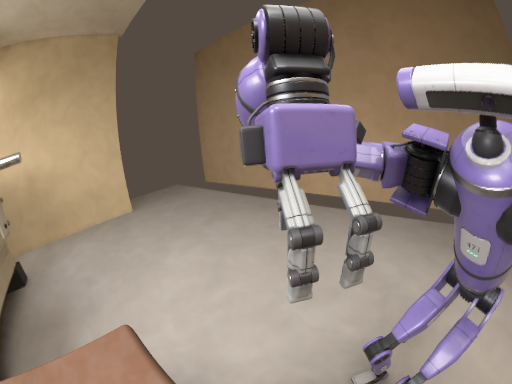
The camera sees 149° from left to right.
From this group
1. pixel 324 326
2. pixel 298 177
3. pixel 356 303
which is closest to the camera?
pixel 298 177

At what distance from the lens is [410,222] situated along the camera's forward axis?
2.139 m

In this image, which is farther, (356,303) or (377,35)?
(377,35)

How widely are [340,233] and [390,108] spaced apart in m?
2.190

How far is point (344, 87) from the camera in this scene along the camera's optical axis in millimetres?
2830

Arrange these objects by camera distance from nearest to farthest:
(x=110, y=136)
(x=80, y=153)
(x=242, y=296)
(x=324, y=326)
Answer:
(x=324, y=326)
(x=242, y=296)
(x=80, y=153)
(x=110, y=136)

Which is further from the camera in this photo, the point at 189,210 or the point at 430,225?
the point at 189,210

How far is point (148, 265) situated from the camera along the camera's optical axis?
1842 mm

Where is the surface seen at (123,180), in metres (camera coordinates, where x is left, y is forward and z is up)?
(2.725, 3.425, 0.236)

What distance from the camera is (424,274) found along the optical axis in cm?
121.5

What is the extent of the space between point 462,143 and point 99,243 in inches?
140.58

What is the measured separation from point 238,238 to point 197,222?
88.7 cm

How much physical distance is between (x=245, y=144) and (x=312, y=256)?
10.7 cm

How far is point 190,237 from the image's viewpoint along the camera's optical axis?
8.062 feet

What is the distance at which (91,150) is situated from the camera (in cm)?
278.7

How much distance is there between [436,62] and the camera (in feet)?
5.485

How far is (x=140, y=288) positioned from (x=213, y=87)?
4.819m

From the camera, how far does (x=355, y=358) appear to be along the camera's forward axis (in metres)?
0.751

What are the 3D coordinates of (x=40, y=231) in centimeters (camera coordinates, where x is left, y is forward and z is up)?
(394.2, 199.0, -72.3)

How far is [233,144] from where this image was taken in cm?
473.3

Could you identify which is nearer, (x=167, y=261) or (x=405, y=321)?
(x=405, y=321)

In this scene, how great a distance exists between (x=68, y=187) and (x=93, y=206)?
0.653 meters

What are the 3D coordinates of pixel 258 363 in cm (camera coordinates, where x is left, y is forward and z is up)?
(-1.4, 83.9, -99.2)
